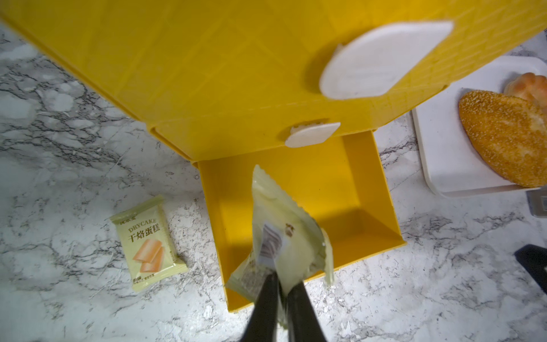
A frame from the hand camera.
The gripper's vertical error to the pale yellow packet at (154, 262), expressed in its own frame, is 7.9cm down.
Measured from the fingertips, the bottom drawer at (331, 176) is 18.0cm away.
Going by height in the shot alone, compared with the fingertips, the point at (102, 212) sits higher.
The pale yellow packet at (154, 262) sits 17.0cm from the gripper's fingertips.
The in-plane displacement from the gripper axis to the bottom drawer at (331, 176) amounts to 6.9cm right and 3.0cm down.
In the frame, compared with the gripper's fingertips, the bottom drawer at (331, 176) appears higher.
